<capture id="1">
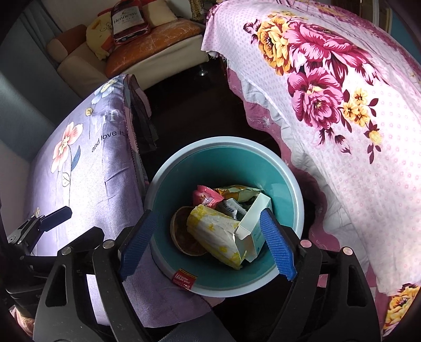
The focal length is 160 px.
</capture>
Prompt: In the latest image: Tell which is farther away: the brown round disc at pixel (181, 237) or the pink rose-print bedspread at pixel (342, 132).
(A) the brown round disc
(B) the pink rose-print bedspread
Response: A

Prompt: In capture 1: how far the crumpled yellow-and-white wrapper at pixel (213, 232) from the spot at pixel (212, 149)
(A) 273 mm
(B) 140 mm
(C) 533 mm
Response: B

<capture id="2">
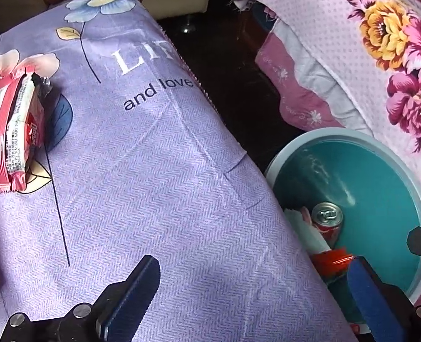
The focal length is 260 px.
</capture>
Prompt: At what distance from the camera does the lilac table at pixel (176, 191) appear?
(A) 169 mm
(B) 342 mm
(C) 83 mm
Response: A

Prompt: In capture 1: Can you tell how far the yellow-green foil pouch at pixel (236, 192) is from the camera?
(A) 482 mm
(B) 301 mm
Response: B

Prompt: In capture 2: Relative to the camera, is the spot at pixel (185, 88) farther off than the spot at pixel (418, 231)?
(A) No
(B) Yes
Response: B

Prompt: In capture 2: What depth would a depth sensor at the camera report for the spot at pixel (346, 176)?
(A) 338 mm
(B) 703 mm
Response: A

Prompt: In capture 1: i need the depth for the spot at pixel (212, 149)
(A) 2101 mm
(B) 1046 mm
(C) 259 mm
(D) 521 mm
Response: C

